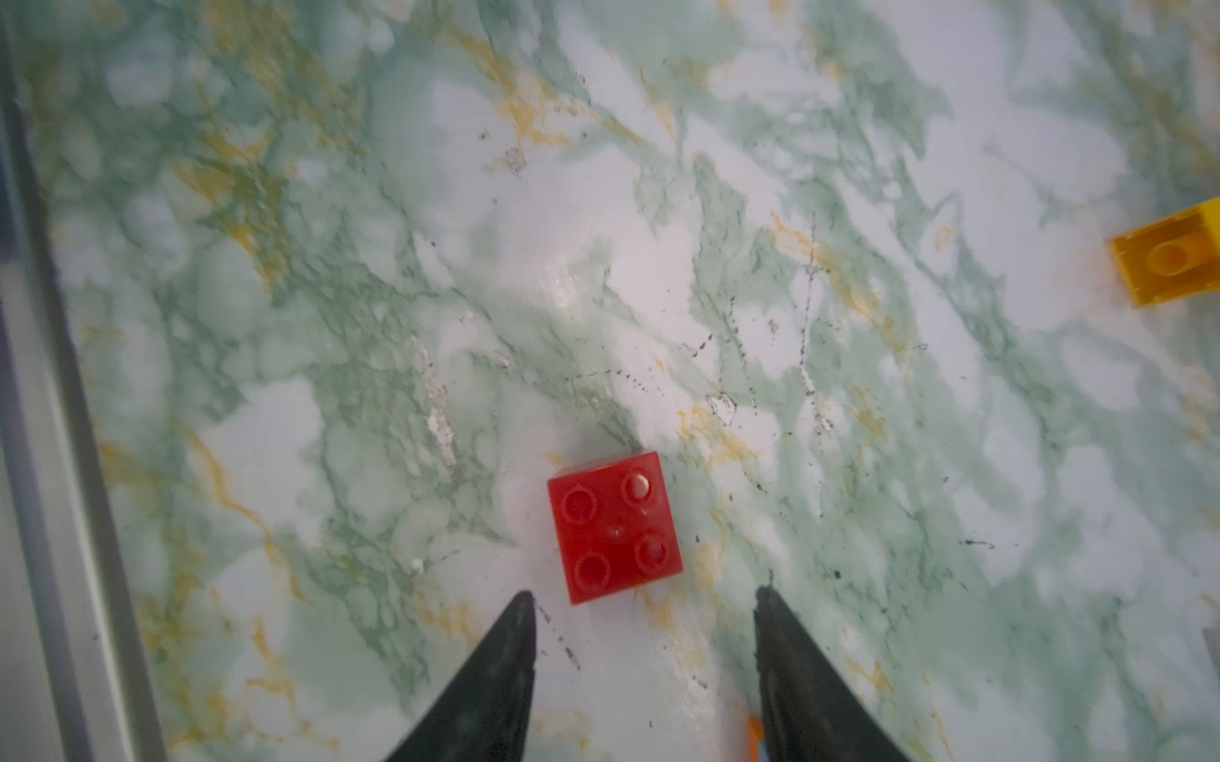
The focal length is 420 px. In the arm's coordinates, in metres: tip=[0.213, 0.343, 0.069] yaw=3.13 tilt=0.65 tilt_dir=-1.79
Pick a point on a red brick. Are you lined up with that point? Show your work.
Red brick: at (614, 524)
Where the gripper would land if lowered vertically: (639, 586)
Gap right in the picture ≈ -0.007 m
Gap up in the picture ≈ 0.016 m
Picture right, in the arm's axes = (cos(yaw), sin(yaw)) = (cos(3.13), sin(3.13)) = (-1.000, 0.012)
Picture up, in the arm's axes = (-sin(yaw), cos(yaw)) = (-0.012, -1.000)
Move = gap right × picture right + gap up × picture up = -0.007 × (-1.000, 0.012) + 0.016 × (-0.012, -1.000) = (0.007, -0.016) m
Goal = tip + move = (0.213, 0.343) + (0.007, -0.016) = (0.220, 0.327) m
Distance to move = √(0.007² + (-0.016)²) = 0.017 m
Lined up (within 0.02 m)? 0.017 < 0.02, so yes
